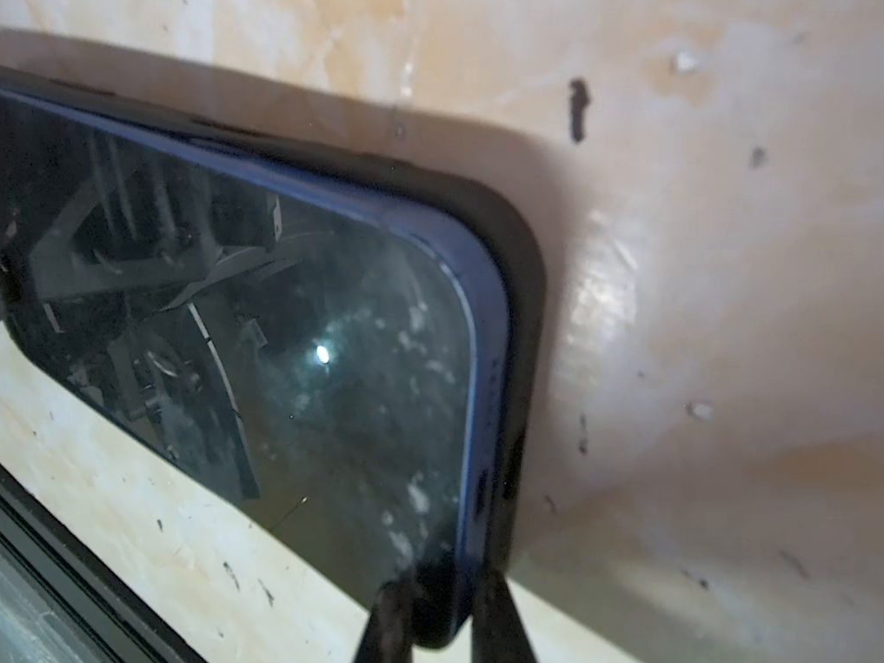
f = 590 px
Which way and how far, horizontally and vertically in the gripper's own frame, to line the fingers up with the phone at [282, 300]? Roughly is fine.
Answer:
2 centimetres to the left, 4 centimetres up
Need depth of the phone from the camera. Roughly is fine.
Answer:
approx. 9 centimetres
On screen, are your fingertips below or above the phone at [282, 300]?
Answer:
below
